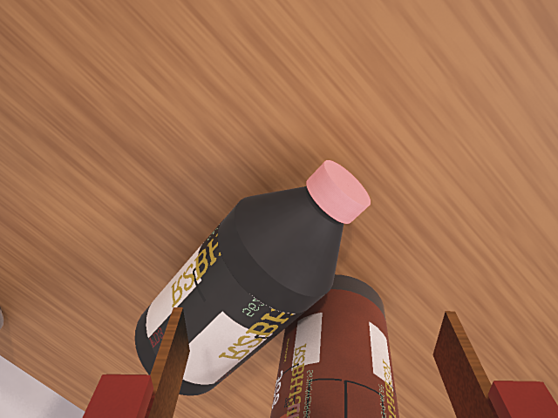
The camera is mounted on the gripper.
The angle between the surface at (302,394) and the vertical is 0°.
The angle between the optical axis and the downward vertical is 29°.
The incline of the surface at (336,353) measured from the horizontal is 90°.
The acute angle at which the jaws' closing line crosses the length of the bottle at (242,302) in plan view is 52°.
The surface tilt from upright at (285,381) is 0°.
